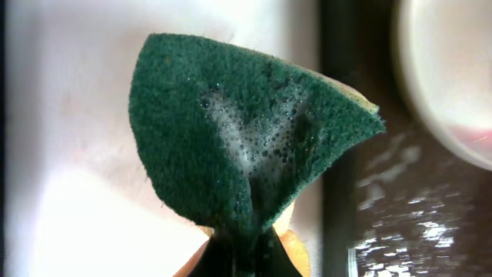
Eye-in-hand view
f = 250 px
- In the real world, how wide is the foamy sponge (cm)? No need to be exact. Tell me briefly.
- Somewhere near 7 centimetres.
